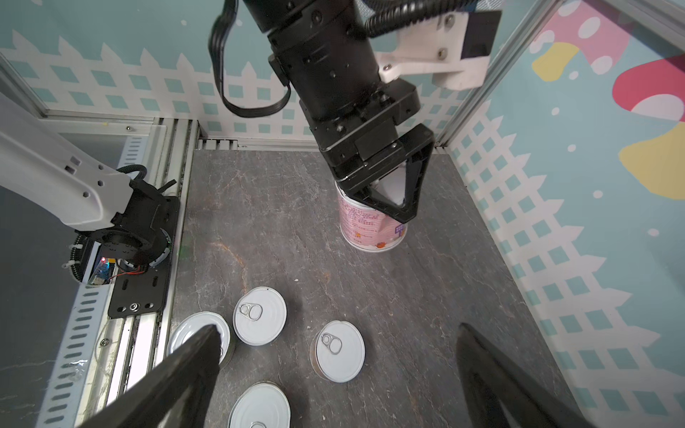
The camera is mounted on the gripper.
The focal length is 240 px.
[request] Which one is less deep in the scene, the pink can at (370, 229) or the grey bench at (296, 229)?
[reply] The pink can.
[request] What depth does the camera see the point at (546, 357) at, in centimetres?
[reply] 48.5 centimetres.
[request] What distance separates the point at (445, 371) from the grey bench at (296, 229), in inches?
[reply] 14.6 inches.
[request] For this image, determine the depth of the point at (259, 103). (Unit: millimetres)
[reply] 576 millimetres.
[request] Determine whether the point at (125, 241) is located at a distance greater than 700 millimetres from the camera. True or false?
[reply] False.
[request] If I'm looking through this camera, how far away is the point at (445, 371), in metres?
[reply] 0.429 metres.
